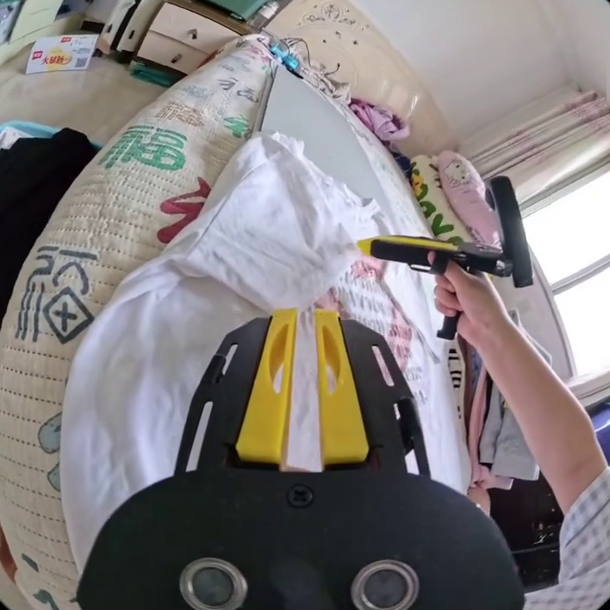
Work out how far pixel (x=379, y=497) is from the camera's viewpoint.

Roughly 4.4 cm.

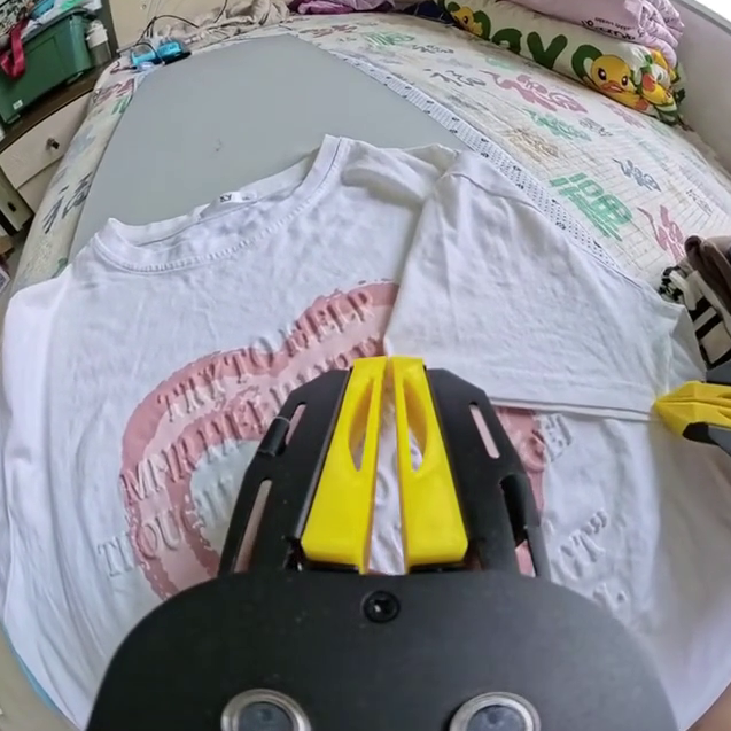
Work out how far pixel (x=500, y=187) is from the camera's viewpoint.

Roughly 24.1 cm.

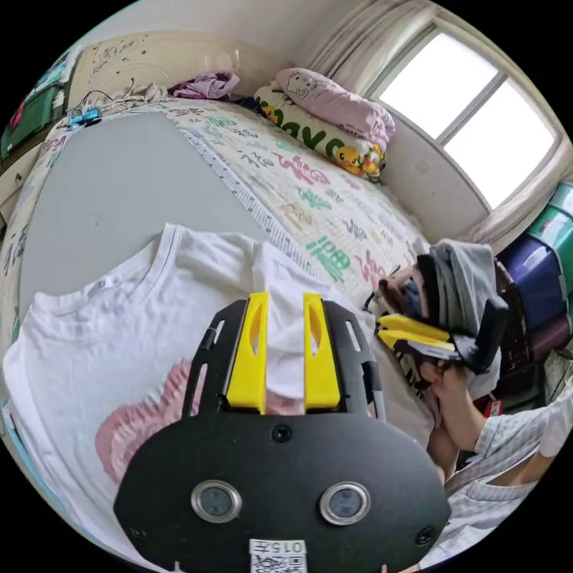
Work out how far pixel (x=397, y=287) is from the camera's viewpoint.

Roughly 34.6 cm.

